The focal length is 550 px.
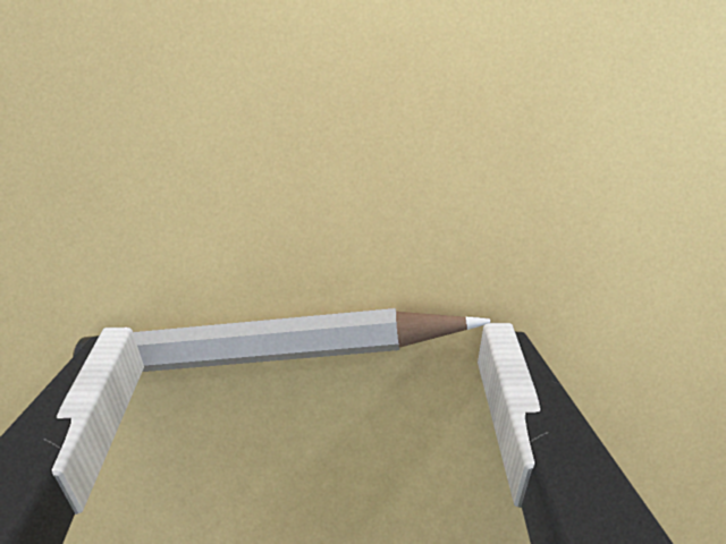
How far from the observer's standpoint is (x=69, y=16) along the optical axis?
0.123m

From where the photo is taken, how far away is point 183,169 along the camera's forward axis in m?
0.124

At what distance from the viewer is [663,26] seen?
11.3cm

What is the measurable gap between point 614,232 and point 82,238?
0.119 m

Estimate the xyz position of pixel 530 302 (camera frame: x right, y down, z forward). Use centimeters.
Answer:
(3.6, 0.7, 12.0)

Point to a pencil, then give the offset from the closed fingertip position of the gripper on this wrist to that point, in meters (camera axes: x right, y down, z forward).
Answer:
[292,338], offset (-0.004, -0.001, 0.000)

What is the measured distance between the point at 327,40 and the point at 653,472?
0.118 m

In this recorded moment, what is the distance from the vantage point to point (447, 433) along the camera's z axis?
125 millimetres

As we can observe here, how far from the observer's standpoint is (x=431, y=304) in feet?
0.401

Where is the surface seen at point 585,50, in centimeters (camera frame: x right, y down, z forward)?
(4.6, -4.6, 11.5)

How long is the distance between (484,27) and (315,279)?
0.212ft

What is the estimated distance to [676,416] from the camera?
12.0cm

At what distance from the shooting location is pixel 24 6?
124 mm

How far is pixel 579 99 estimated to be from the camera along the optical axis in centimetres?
11.6
